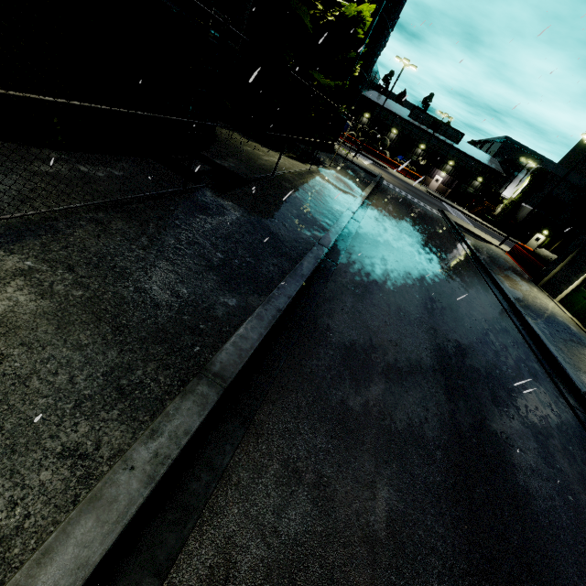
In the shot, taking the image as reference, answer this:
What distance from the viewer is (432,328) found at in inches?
280

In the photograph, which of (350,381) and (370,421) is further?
(350,381)

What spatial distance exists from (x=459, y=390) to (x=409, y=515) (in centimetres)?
304

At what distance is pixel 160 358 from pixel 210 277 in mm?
1844

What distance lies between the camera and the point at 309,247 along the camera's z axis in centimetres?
808

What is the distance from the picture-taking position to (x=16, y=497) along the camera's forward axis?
6.89 feet

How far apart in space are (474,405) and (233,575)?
4891mm

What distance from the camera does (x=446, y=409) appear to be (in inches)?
190

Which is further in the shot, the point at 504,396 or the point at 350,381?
the point at 504,396

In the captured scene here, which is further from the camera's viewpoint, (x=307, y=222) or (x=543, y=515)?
(x=307, y=222)

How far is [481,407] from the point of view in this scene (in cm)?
533

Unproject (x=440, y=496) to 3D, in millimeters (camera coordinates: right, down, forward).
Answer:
(1753, 2415, 3473)

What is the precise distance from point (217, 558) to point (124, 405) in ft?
5.15

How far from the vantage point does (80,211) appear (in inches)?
173

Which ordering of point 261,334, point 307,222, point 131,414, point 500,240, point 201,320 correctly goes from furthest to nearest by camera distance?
point 500,240 > point 307,222 > point 201,320 > point 261,334 > point 131,414

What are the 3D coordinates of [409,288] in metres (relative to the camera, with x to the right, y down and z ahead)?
(3.40, -0.12, 8.53)

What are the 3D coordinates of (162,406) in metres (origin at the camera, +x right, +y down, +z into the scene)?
(-1.36, 1.18, 3.05)

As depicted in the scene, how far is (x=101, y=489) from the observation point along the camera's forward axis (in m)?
1.97

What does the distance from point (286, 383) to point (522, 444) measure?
14.6ft

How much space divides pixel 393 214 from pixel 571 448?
13.6m

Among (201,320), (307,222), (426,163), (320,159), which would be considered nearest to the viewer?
(201,320)

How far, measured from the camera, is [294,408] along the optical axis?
3.52m

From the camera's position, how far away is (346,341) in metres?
5.09
